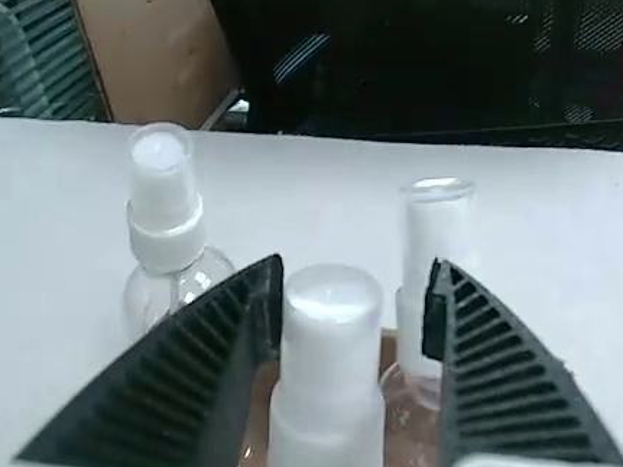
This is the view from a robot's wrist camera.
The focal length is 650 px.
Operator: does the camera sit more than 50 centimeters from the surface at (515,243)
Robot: no
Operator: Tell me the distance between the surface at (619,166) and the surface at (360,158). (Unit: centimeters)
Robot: ~17.2 centimeters
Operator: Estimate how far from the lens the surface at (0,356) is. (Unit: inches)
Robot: ~14.3 inches
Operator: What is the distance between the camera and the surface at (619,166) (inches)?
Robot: ~16.9 inches
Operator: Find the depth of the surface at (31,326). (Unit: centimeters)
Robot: ~37.9 centimeters
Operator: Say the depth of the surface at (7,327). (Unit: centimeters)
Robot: ~38.0 centimeters
